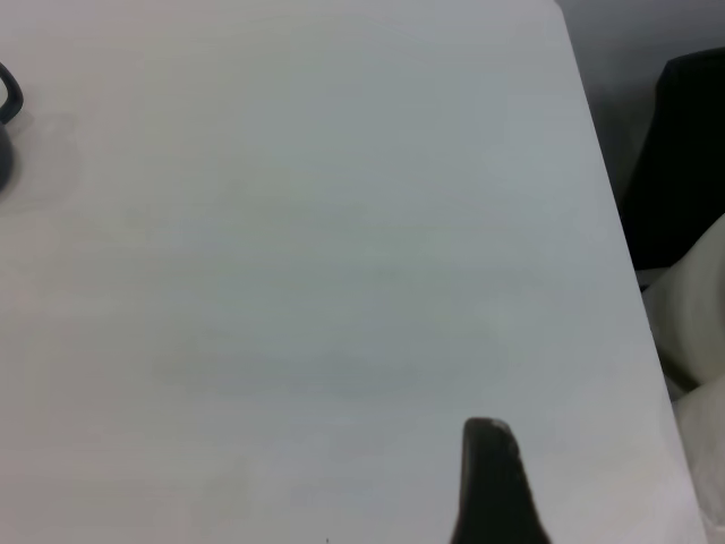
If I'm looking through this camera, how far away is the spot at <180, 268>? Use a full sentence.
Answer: The distance between the lens and the spot at <180, 268> is 53.1 centimetres.
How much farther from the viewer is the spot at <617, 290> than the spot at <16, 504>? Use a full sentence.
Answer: The camera's distance to the spot at <617, 290> is greater than its distance to the spot at <16, 504> by 10.9 centimetres.
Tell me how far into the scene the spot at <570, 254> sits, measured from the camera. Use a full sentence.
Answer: From where the picture was taken, the spot at <570, 254> is about 55.9 centimetres away.
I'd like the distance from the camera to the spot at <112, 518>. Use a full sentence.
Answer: The depth of the spot at <112, 518> is 43.5 centimetres.
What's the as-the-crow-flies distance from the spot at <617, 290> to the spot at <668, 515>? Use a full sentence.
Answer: A string stretched from the spot at <617, 290> to the spot at <668, 515> would measure 17.0 centimetres.
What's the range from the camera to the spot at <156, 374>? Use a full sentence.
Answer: The distance between the camera and the spot at <156, 374> comes out to 48.5 centimetres.
